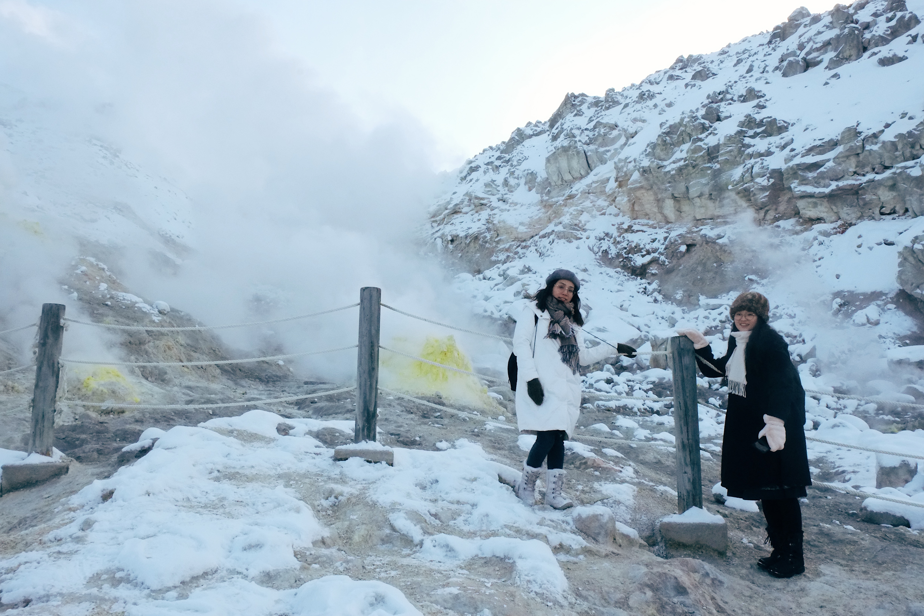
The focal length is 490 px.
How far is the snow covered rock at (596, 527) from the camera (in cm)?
269.5
